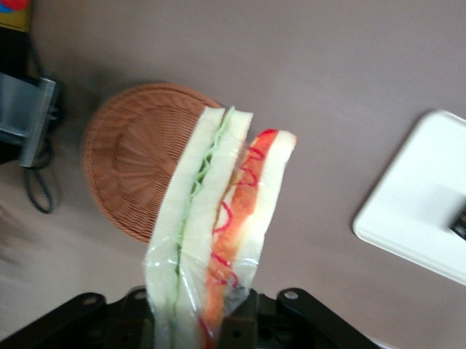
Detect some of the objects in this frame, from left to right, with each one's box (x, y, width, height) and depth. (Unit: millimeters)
gray metal device: [0, 73, 57, 94], 460 mm
brown wicker basket: [82, 84, 137, 158], 512 mm
white tray: [353, 111, 113, 174], 532 mm

